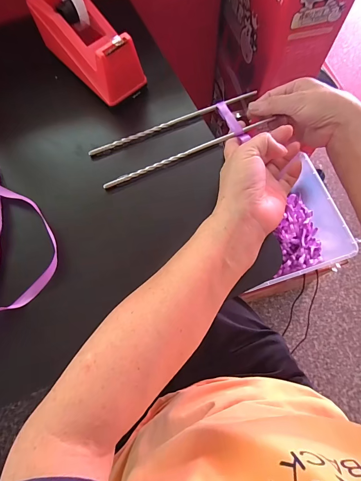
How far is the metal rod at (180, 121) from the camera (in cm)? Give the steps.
Edges: (89, 155), (257, 91)
Real span ≈ 22.2 cm
Span in pixels = √((257 − 89)² + (155 − 91)²) = 180 px
Focal length ≈ 290 px
Depth = focal length × real span / span in pixels = 290 × 22.2 / 180 = 35.8 cm
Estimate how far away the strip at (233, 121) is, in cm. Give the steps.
Edges: (217, 103), (245, 142)
Real span ≈ 5.8 cm
Span in pixels = √((245 − 217)² + (142 − 103)²) = 48 px
Depth = focal length × real span / span in pixels = 290 × 5.8 / 48 = 35.0 cm
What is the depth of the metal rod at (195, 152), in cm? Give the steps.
Edges: (103, 189), (272, 120)
Real span ≈ 21.7 cm
Span in pixels = √((272 − 103)² + (189 − 120)²) = 183 px
Depth = focal length × real span / span in pixels = 290 × 21.7 / 183 = 34.4 cm
